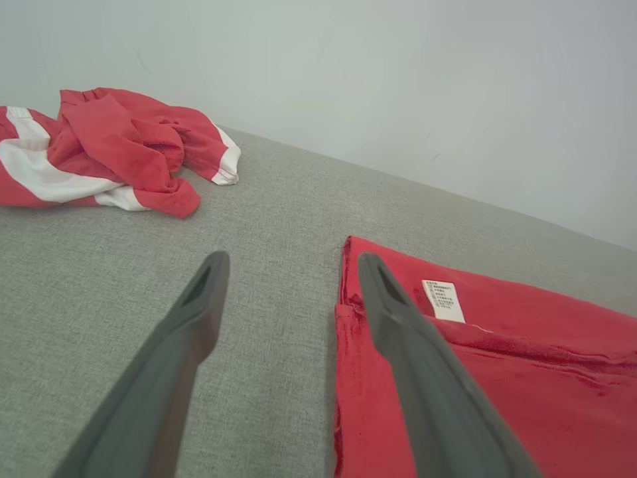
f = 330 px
Input: Judge whether the crumpled garment at <89, 145> lies more than 100 mm away from the camera. Answer in JSON.
Output: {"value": true}
Input: What distance separates pixel <35, 462> from the camera in mm? Answer in JSON.
Output: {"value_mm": 116}
Input: What's the depth to pixel <163, 196> in mm? Answer in JSON.
Output: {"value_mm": 226}
Input: What's the depth of pixel <22, 336> in this frame in mm? Answer in JSON.
Output: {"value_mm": 147}
Input: So how far away from us is pixel <557, 99> in this picture in mm? Answer in JSON.
Output: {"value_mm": 586}
Input: Please estimate how far pixel <324, 125> lies from the crumpled garment at <89, 145>. I need it in mm. Answer in JSON.
Output: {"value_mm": 458}
Input: Report the depth value at pixel <599, 32>. I need it in mm. Answer in JSON.
Output: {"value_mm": 532}
Input: Pixel <324, 125> vs pixel <292, 184>: is the first one nearer the camera? Answer in JSON.
Output: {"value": false}
